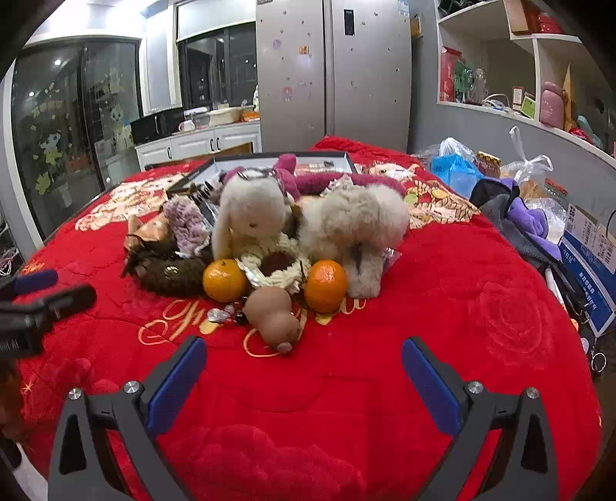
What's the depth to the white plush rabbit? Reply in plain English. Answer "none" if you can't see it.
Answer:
Along the camera's viewing axis, the white plush rabbit is 6.8 inches out.
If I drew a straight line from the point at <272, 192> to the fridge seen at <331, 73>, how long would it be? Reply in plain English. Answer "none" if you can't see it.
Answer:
The distance from the point at <272, 192> to the fridge seen at <331, 73> is 51.5 inches.
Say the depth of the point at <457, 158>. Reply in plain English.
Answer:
The point at <457, 158> has a depth from the camera of 14.3 inches.
